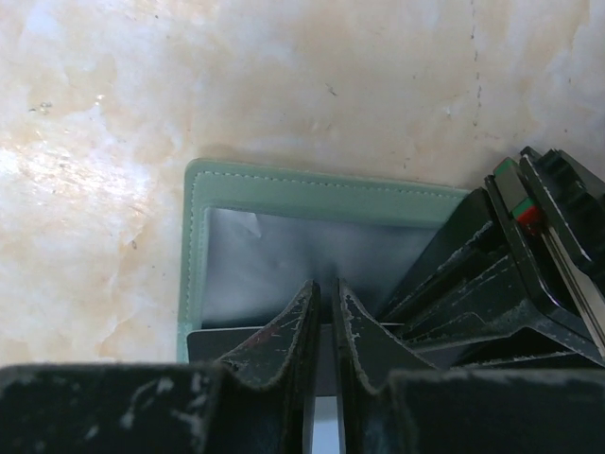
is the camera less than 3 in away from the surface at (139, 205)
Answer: no
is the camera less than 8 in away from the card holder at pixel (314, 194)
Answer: yes
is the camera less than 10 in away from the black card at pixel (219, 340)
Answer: yes
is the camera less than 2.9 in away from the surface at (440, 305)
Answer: no
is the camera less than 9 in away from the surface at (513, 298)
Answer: yes
